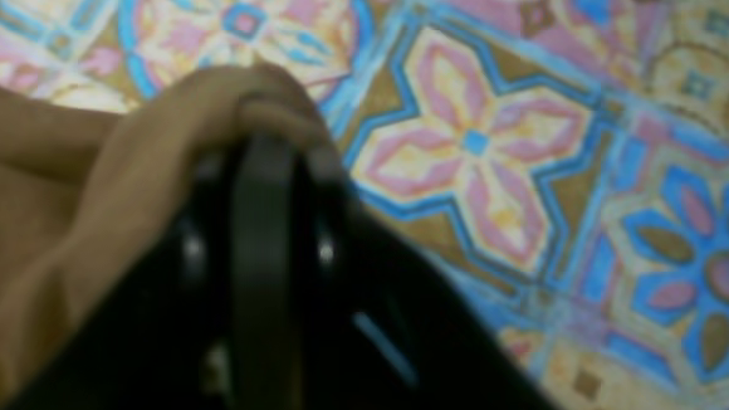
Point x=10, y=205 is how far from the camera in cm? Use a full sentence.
From the look of it, point x=10, y=205 is 17.0 cm from the camera.
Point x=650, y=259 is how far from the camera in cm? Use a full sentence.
From the look of it, point x=650, y=259 is 23.1 cm from the camera.
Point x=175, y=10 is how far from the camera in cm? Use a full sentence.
From the look of it, point x=175, y=10 is 23.7 cm from the camera.
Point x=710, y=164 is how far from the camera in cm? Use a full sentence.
From the look of it, point x=710, y=164 is 25.0 cm from the camera.
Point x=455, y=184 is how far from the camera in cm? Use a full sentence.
From the look of it, point x=455, y=184 is 22.9 cm from the camera.
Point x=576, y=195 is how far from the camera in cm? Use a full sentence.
From the look of it, point x=576, y=195 is 23.6 cm from the camera.
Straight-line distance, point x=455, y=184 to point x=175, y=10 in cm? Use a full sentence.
The distance of point x=455, y=184 from point x=175, y=10 is about 11.3 cm.
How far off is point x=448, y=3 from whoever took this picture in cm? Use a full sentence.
Relative to the camera, point x=448, y=3 sits at a depth of 25.7 cm.
